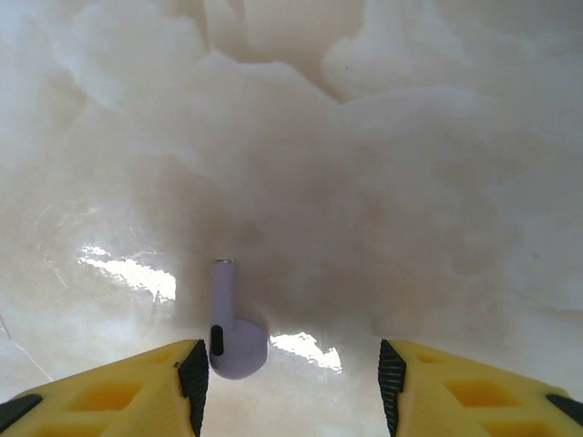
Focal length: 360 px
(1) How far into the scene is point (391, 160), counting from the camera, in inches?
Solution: 3.6 in
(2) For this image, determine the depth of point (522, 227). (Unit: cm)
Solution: 9.3 cm
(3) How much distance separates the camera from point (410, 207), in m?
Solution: 0.093 m
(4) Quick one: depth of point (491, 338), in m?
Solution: 0.101 m
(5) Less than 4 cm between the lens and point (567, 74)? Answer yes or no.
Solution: No
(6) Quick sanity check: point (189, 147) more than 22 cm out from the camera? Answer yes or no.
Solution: No
